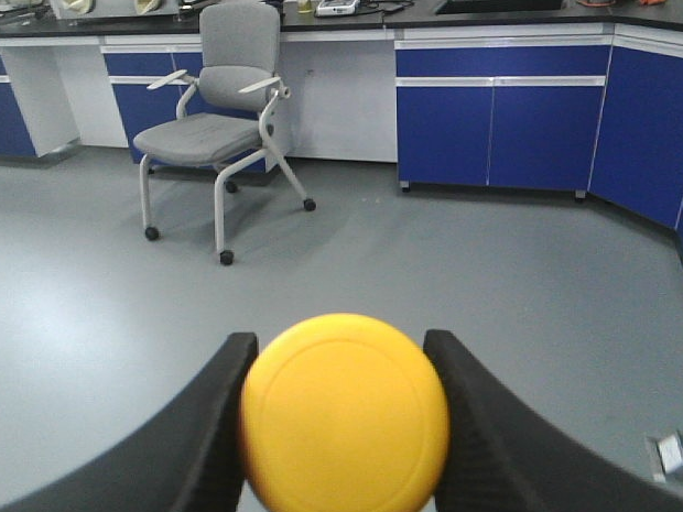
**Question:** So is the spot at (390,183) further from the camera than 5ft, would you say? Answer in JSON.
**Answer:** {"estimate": true}

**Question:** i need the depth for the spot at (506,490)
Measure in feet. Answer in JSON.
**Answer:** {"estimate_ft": 0.2}

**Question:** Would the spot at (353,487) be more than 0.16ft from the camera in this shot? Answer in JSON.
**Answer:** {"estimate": true}

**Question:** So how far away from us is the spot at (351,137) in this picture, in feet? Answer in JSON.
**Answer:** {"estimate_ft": 9.2}

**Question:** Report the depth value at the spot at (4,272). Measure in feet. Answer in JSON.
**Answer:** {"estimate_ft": 7.3}

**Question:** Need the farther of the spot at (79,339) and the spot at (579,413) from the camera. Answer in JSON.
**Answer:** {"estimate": "spot at (79,339)"}

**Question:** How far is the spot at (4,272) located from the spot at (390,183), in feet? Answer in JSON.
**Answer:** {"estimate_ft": 5.6}

